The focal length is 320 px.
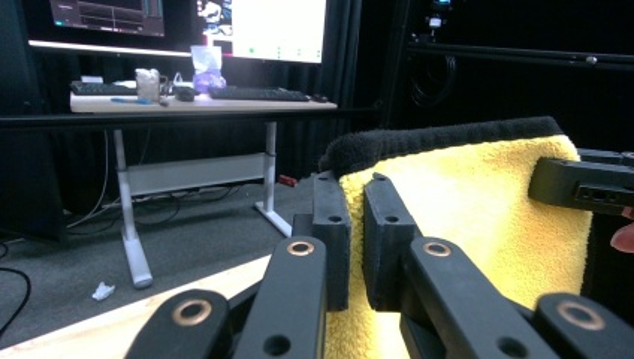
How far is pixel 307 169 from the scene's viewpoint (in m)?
2.528

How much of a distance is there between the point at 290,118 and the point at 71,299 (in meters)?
1.088

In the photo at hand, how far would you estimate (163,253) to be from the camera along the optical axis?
1520 millimetres

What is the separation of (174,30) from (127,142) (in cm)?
62.9

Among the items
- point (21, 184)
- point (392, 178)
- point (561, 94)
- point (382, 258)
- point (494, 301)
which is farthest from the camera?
point (21, 184)

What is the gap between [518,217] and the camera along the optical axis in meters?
0.164

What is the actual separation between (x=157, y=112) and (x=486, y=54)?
1.106m

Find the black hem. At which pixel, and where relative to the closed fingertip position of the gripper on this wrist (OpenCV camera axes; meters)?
(440,138), offset (0.041, -0.023, 0.021)

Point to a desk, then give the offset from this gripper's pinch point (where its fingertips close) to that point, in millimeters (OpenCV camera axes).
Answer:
[195,105], offset (-440, -269, 1038)

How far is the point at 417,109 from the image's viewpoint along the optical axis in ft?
4.912

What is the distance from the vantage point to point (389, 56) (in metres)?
1.402

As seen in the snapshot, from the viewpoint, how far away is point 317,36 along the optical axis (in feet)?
5.460

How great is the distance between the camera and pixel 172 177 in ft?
5.237

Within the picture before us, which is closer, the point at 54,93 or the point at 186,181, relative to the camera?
the point at 54,93

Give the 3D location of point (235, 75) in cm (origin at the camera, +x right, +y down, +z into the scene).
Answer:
(-44.0, -56.8, 177.4)

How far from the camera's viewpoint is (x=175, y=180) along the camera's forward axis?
1612 millimetres

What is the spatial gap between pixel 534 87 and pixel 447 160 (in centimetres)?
120.3

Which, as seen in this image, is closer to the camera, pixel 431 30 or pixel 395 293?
pixel 395 293

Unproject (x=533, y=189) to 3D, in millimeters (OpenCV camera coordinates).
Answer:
(112, 5, 165)
